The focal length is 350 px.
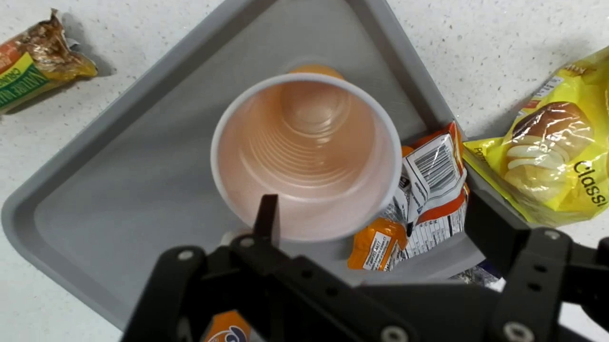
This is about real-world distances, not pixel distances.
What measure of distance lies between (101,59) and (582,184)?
0.361 metres

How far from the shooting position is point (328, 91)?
0.263 metres

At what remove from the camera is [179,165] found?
310 millimetres

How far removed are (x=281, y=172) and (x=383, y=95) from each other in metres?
0.103

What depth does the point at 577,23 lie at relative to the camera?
9.51 inches

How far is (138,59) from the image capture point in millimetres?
273

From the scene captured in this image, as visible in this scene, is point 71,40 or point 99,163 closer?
point 71,40

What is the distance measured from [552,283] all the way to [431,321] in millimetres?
30

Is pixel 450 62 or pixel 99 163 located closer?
pixel 450 62

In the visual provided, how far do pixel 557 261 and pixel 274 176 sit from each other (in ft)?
0.527

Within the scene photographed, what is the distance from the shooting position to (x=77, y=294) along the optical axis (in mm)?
374

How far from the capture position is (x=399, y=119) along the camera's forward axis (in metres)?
0.274

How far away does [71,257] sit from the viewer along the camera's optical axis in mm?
370

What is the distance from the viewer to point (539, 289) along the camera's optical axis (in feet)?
0.269

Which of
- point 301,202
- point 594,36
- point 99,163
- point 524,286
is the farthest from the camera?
point 99,163

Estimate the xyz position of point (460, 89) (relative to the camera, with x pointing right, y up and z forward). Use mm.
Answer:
(118, 60, 267)

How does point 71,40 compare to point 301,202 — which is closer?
point 301,202

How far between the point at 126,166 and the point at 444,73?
0.281 m

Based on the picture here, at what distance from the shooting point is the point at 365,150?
22.0 centimetres

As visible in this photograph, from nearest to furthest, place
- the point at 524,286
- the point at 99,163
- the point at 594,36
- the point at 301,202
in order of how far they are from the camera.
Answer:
the point at 524,286 → the point at 301,202 → the point at 594,36 → the point at 99,163

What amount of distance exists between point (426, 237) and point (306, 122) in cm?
13.5

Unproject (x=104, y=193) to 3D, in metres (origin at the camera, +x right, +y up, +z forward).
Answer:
(-0.192, -0.025, 0.329)

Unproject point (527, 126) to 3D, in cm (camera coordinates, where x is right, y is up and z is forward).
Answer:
(15.4, 2.9, 24.3)
